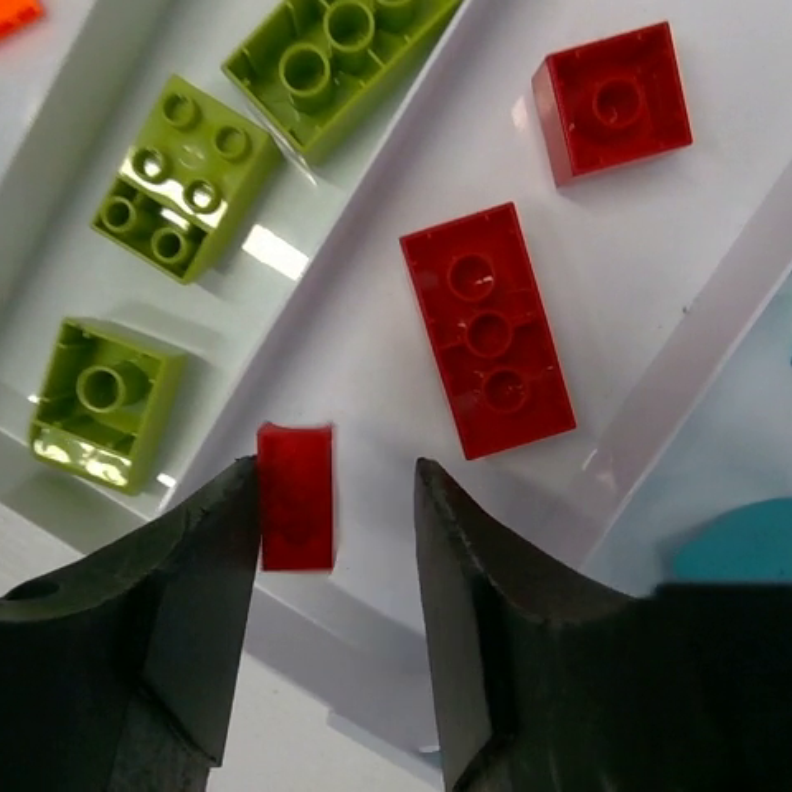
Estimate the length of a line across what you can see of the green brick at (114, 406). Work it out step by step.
Actual size ~ 3.5 cm
Edges: (43, 383), (165, 423)
Apparent size = sqrt((165 - 43)**2 + (423 - 383)**2) = 128 px
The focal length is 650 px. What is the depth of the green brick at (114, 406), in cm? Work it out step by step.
Distance = focal length * actual size / apparent size = 650 * 3.5 / 128 = 17.8 cm
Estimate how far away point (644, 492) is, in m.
0.203
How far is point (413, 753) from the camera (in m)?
0.177
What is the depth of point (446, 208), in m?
0.192
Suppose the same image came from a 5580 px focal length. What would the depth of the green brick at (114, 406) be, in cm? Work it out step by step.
Distance = focal length * actual size / apparent size = 5580 * 3.5 / 128 = 152.6 cm
